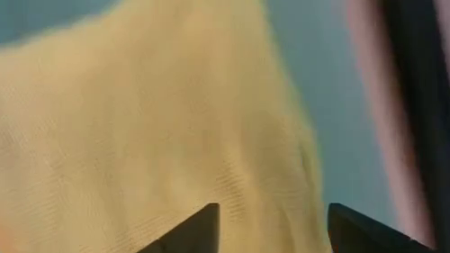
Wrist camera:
Pointing the fingers straight at the fabric seen at (131, 120) calls for a shift of 2.5 inches to the left and 1.1 inches up.
The remaining forward travel before the fingers are even with the fabric seen at (131, 120) is 1.4 inches.
